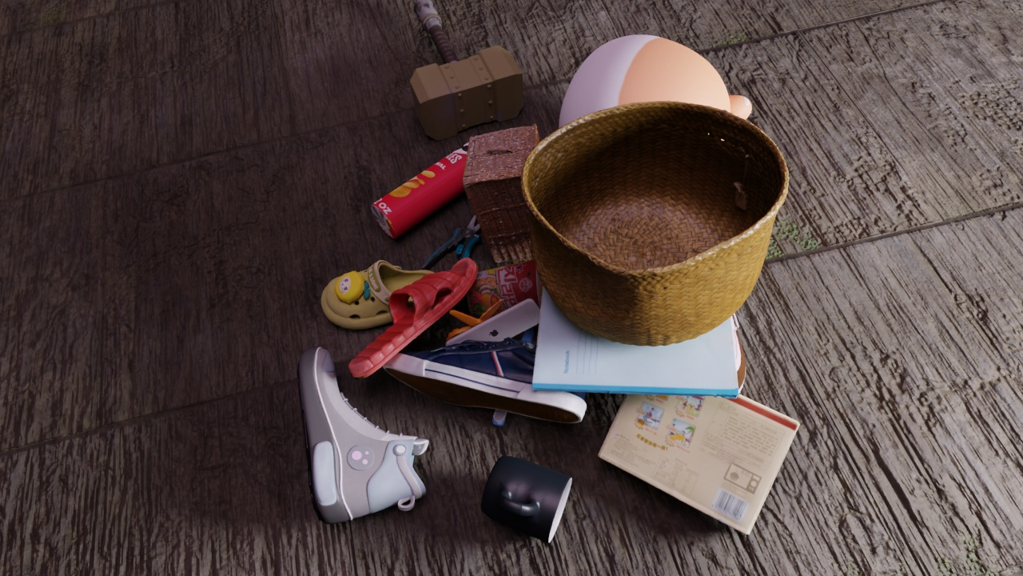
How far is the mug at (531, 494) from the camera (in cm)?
91.2
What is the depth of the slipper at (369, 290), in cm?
111.4
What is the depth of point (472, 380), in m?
0.956
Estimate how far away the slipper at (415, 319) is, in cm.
103.9
